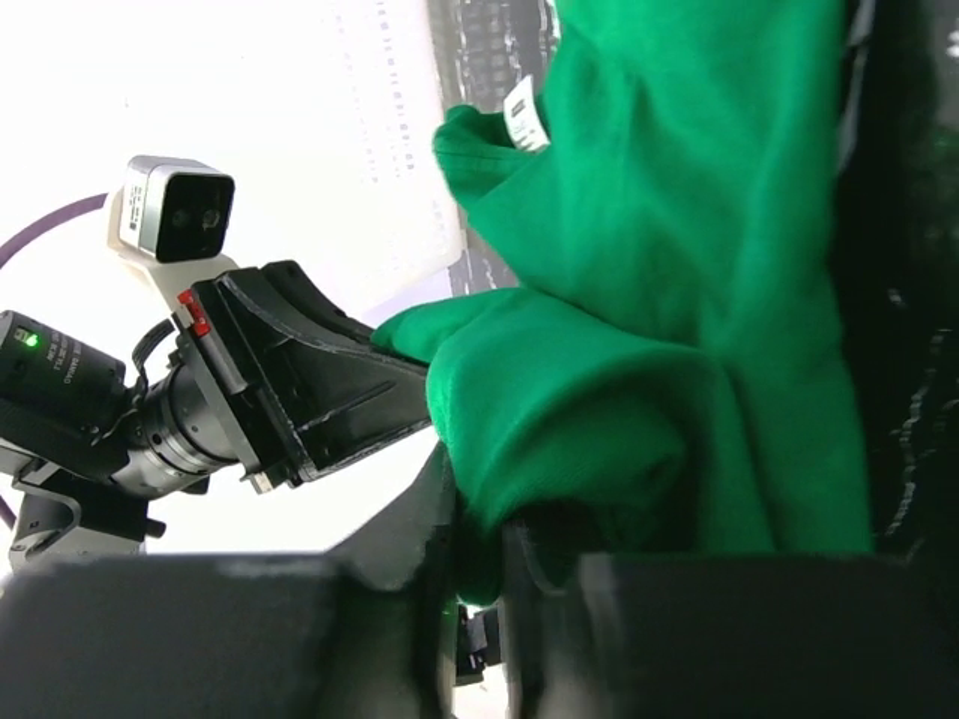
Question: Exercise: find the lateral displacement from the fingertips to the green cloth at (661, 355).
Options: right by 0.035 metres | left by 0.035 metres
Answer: right by 0.035 metres

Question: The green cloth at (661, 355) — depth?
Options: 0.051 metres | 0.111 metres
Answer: 0.111 metres

